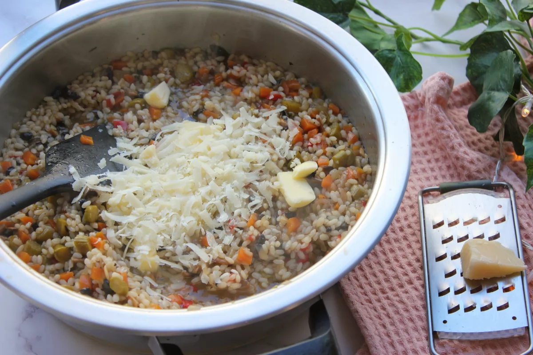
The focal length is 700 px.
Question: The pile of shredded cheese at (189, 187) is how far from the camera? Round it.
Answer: 50cm

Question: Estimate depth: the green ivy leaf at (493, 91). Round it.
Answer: 53cm

